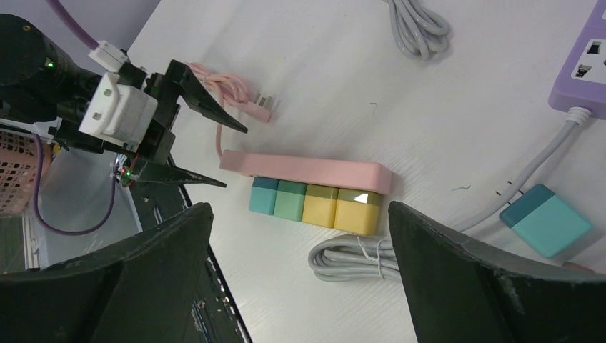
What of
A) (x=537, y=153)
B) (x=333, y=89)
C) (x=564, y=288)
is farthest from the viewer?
(x=333, y=89)

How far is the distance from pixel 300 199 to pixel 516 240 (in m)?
0.211

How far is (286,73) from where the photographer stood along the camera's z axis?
447 millimetres

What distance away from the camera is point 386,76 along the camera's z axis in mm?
361

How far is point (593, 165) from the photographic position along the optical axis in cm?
24.6

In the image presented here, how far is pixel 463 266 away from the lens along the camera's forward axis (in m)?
0.079

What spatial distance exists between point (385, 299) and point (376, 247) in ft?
0.200

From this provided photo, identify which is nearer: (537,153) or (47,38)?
(47,38)

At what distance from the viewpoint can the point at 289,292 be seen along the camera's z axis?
0.372 metres

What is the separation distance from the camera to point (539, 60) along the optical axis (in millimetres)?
281

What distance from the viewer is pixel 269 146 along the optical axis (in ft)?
1.429

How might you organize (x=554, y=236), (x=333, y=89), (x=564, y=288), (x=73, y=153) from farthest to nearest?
(x=73, y=153)
(x=333, y=89)
(x=554, y=236)
(x=564, y=288)

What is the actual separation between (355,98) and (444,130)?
112 mm

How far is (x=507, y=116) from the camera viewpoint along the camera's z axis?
28.6cm

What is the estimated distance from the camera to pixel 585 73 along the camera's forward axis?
0.779ft

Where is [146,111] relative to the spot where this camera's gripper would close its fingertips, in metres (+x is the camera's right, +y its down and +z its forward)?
(-0.124, -0.066, 0.099)

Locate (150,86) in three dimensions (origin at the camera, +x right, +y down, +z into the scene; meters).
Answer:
(-0.140, -0.080, 0.285)

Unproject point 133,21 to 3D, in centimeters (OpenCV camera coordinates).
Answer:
(-40.9, -36.7, 74.5)

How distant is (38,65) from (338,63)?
306mm

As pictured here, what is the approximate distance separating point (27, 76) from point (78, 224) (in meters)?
0.583

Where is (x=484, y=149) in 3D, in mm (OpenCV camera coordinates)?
(173, -22, 291)

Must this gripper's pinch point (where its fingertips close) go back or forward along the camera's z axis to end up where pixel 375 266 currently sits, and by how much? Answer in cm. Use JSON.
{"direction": "forward", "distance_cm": 14.3}

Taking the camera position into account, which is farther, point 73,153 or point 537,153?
point 73,153

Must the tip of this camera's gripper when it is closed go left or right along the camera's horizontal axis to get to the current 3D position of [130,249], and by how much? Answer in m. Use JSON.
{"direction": "left", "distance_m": 0.048}

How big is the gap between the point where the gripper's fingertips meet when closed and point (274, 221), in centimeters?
26.3

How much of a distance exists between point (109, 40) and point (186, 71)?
0.618 meters

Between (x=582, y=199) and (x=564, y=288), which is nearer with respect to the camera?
(x=564, y=288)
